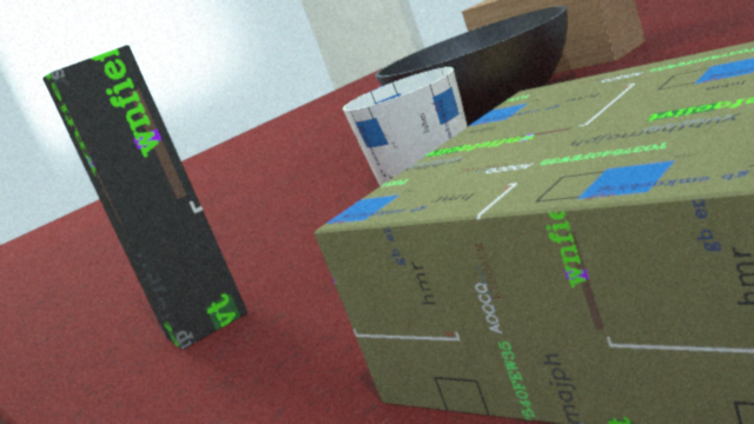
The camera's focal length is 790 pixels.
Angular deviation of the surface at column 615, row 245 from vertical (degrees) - 0 degrees
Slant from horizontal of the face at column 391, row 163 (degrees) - 84 degrees
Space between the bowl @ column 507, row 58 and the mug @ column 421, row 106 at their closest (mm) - 35 millimeters
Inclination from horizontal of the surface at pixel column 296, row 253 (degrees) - 0 degrees
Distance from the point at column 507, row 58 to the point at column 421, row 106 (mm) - 127 millimeters
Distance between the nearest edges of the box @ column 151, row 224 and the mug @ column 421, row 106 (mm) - 142 millimeters
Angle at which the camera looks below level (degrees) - 15 degrees
